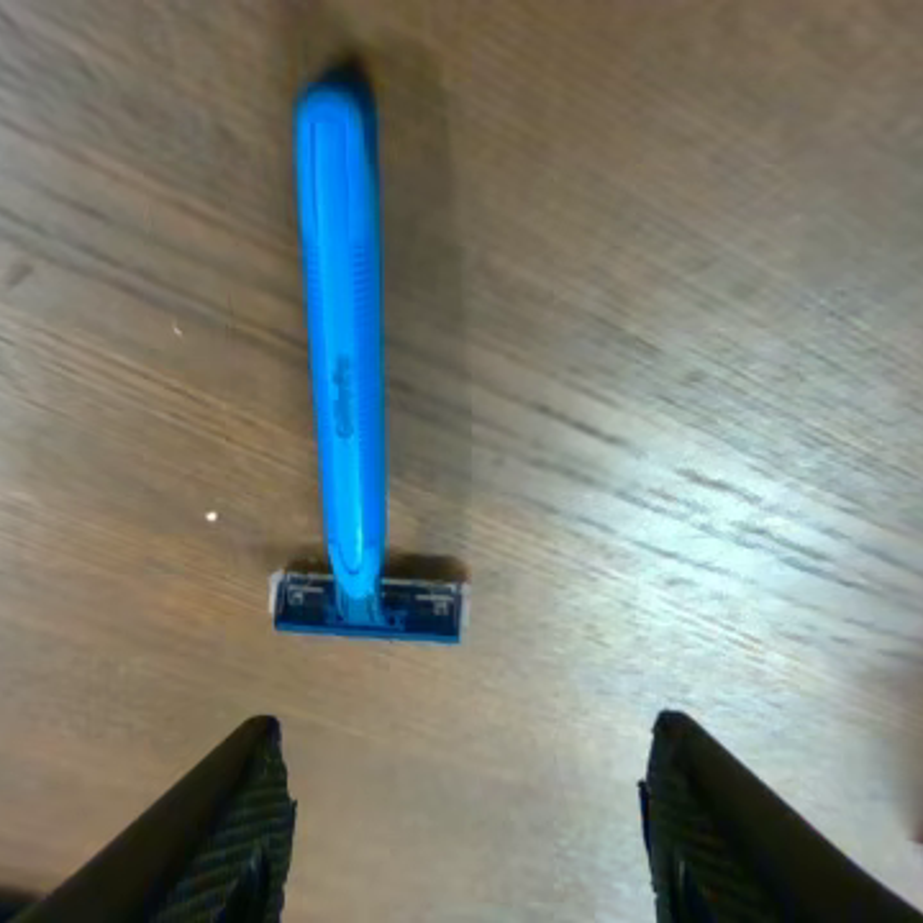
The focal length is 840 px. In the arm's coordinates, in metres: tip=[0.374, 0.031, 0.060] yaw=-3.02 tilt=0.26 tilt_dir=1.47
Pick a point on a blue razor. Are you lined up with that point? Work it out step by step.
Blue razor: at (337, 360)
Going straight down, the gripper lands at: (495, 400)
Offset right in the image: about -0.024 m
Offset up in the image: about 0.014 m
Image right, in the arm's axes = (cos(yaw), sin(yaw)) = (cos(-3.02), sin(-3.02)) = (-0.993, -0.121)
Image up, in the arm's axes = (-sin(yaw), cos(yaw)) = (0.121, -0.993)
Move = offset right * image right + offset up * image up = -0.024 * (-0.993, -0.121) + 0.014 * (0.121, -0.993) = (0.026, -0.011) m
Target = tip + move = (0.374, 0.031) + (0.026, -0.011) = (0.400, 0.020) m
Distance to move = sqrt(0.026^2 + (-0.011)^2) = 0.028 m
Lined up (within 0.02 m)? 0.028 >= 0.02, so no
